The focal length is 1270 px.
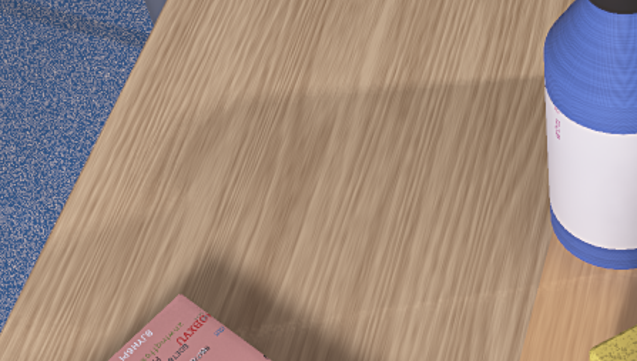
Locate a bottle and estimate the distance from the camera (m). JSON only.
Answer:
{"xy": [622, 109], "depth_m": 0.462}

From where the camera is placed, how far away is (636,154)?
0.482m

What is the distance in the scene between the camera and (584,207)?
0.517m

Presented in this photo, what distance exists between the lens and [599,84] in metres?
0.462

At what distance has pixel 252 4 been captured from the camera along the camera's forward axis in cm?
68.7

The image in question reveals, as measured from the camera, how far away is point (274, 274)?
1.877 feet

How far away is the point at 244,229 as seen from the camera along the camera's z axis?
0.591 m
